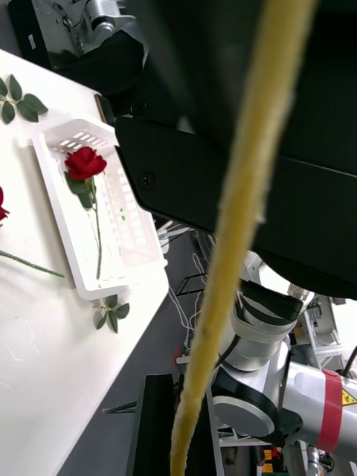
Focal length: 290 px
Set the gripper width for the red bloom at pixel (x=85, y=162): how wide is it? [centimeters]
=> 7.9
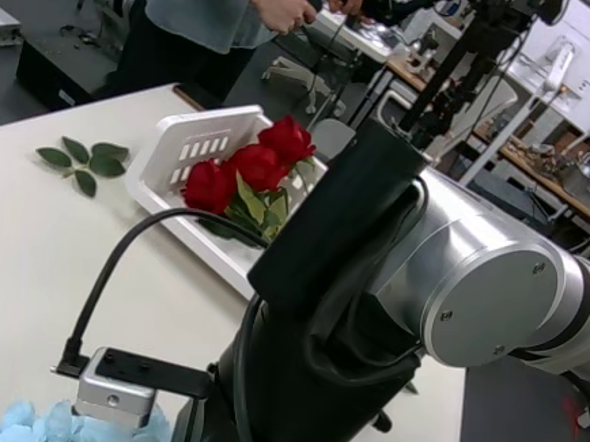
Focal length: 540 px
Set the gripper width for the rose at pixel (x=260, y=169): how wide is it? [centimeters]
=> 7.4
